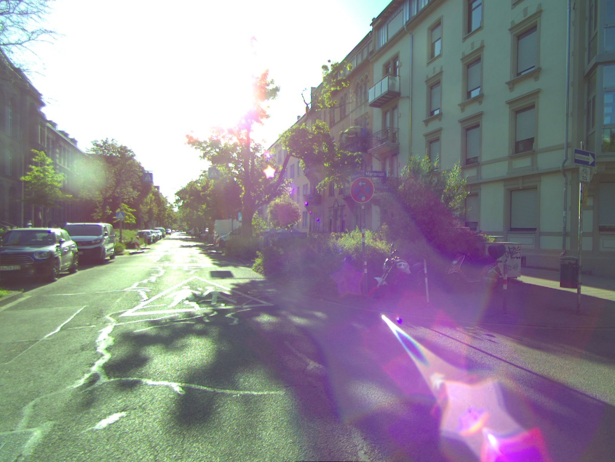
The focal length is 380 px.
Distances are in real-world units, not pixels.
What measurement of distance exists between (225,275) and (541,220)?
1269 cm

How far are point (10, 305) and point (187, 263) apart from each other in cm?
802

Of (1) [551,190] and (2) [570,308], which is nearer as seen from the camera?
(2) [570,308]

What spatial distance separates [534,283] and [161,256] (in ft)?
51.9

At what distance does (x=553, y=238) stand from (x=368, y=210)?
16.1 metres

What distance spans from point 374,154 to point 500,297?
22.4 meters

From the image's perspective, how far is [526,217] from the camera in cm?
1595

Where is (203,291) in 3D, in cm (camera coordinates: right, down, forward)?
(-242, 136, 902)

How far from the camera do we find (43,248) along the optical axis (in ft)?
38.1

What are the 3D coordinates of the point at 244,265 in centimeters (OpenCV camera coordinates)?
(-252, 132, 1538)

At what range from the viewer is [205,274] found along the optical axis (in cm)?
1201

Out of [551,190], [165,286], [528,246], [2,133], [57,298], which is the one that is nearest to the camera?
[57,298]

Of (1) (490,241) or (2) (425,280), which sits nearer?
(2) (425,280)

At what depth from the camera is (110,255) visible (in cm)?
1884

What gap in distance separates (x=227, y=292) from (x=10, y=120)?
1950 inches

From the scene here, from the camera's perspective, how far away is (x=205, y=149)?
81.5ft

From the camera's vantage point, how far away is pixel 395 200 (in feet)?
37.2

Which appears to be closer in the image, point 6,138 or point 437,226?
point 437,226

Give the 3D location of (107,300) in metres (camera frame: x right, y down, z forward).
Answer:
(-4.02, 1.35, 7.89)

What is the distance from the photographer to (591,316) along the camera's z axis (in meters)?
6.98

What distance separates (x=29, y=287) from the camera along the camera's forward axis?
960 cm

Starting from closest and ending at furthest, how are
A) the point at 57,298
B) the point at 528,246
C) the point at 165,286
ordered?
the point at 57,298, the point at 165,286, the point at 528,246

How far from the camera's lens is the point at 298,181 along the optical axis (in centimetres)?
4841
